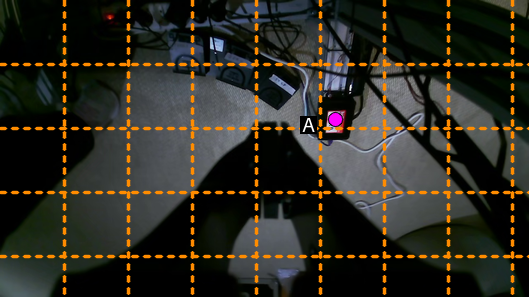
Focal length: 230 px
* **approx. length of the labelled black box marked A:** 4.8 in
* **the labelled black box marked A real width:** 3.4 in
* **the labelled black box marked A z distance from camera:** 22.0 in
